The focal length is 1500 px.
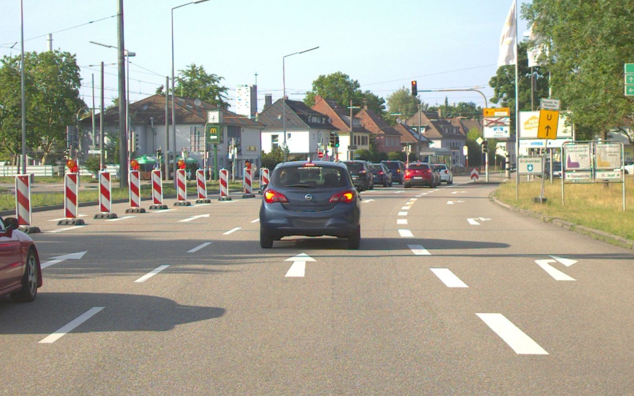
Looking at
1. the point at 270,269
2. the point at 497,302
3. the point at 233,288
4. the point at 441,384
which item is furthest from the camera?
the point at 270,269

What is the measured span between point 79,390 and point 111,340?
2.56m

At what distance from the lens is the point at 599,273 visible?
19843 millimetres

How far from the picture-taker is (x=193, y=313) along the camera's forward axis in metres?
14.7

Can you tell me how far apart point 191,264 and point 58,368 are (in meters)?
10.1

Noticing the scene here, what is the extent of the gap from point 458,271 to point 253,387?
398 inches

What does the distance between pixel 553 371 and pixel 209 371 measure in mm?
2462

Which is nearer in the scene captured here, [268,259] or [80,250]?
[268,259]

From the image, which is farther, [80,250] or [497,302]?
[80,250]

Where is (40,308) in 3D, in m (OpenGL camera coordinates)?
(-2.74, -1.09, -14.82)

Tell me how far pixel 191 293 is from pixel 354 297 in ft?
6.06

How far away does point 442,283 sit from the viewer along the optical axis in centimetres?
1817

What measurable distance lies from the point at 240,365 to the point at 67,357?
1.37 meters

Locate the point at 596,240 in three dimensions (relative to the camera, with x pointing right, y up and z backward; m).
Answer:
(5.22, -0.79, -27.91)

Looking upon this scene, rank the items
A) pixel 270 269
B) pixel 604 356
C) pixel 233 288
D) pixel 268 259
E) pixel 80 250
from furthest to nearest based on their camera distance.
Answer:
pixel 80 250 → pixel 268 259 → pixel 270 269 → pixel 233 288 → pixel 604 356

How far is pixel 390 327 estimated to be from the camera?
13533 mm

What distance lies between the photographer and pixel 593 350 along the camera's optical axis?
1209cm

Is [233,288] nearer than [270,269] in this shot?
Yes

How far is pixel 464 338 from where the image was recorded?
12.8 m

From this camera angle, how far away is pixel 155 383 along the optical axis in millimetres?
10227

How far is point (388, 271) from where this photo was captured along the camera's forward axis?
1975cm

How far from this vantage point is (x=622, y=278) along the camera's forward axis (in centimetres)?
1903

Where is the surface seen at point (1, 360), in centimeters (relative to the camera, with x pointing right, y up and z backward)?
(-233, -120, -1104)
